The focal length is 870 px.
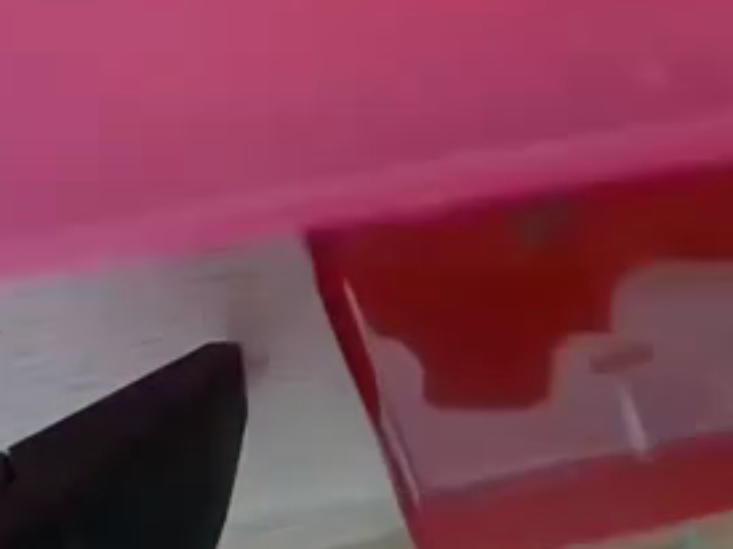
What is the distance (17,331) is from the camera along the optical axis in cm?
11.6

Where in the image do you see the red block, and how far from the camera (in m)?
(571, 390), 0.085 m

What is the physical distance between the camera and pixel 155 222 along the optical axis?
10.8 centimetres

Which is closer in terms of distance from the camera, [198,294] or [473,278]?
[473,278]

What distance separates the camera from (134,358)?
0.383 ft

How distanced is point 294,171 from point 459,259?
31mm

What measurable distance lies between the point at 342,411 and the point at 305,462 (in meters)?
0.01

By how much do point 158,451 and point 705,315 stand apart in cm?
5.4

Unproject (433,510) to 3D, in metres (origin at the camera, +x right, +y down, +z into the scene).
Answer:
(0.007, 0.025, 0.092)

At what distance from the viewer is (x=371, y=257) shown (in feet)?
0.27

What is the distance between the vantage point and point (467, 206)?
0.08m

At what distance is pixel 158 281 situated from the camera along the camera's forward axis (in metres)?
0.11

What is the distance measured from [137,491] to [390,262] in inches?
1.21

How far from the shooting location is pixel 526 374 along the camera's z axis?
3.34 inches

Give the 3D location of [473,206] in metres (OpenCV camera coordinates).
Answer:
(0.010, -0.006, 0.079)

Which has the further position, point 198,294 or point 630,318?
point 198,294

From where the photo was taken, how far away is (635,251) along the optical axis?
0.08 meters
